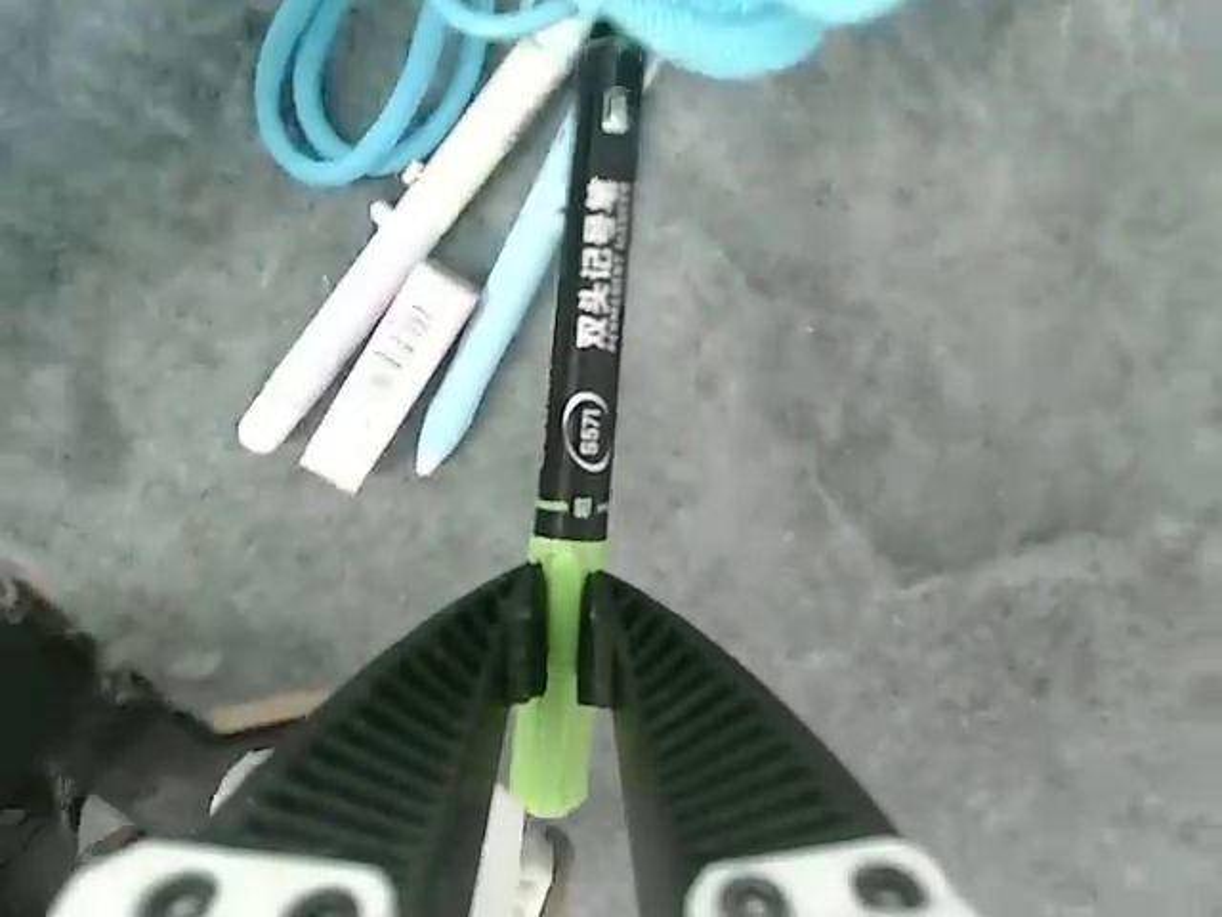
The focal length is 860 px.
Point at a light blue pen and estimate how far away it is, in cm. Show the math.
Location: (531, 239)
Opposite edges: (485, 288), (528, 308)
Apparent size = √((528 − 485)² + (308 − 288)²) = 47 px
Real size ≈ 1.1 cm
Distance from the camera = focal length × real size / apparent size = 860 × 1.1 / 47 = 20.1 cm
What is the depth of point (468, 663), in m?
0.110
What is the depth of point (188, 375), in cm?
21.7
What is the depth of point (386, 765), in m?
0.089
